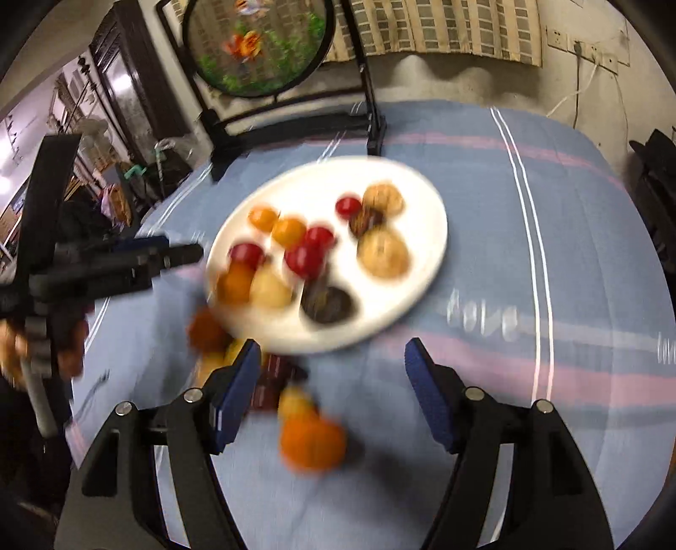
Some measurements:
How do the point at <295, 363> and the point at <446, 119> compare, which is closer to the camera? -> point at <295, 363>
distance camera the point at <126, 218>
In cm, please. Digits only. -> 144.5
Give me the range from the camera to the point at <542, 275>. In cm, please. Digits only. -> 18.2
